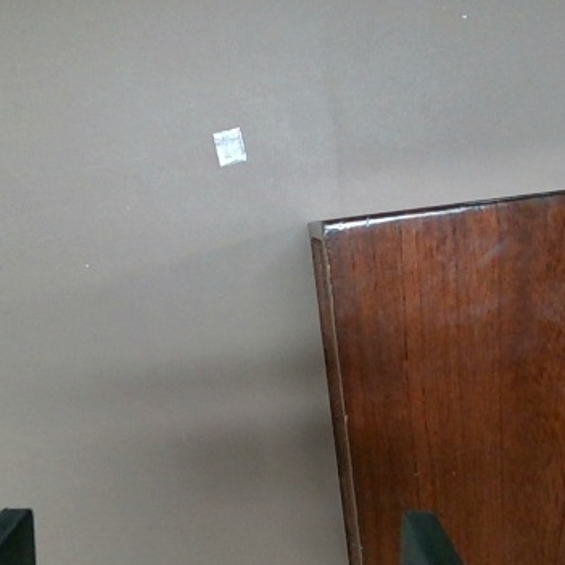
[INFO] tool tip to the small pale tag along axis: 0.397 metres
